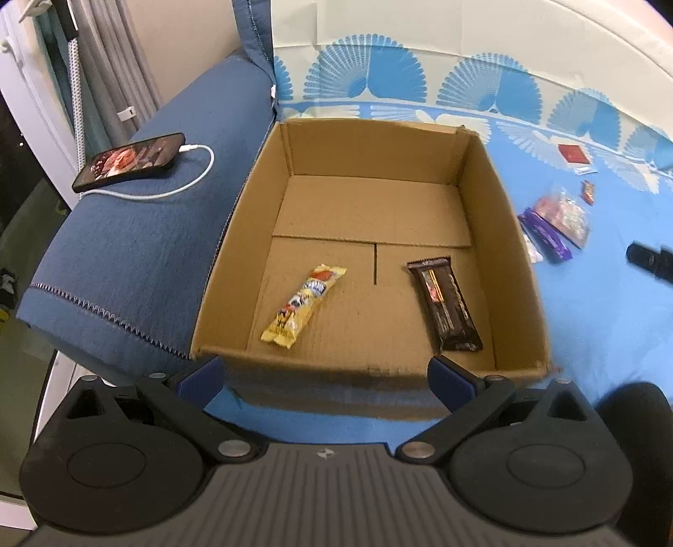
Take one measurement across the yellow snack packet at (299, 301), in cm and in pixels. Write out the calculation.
True size ≈ 2.8 cm
Opposite edges: (292, 296), (313, 311)
Size in pixels = √((313 - 292)² + (311 - 296)²) = 26 px
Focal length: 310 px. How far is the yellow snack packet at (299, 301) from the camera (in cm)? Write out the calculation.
Depth = focal length × true size / size in pixels = 310 × 2.8 / 26 = 33.4 cm
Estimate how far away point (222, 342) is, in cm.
26.7
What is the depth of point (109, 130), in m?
0.620
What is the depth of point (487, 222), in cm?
34.0
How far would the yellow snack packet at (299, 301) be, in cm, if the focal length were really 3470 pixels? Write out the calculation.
Depth = focal length × true size / size in pixels = 3470 × 2.8 / 26 = 373.7 cm
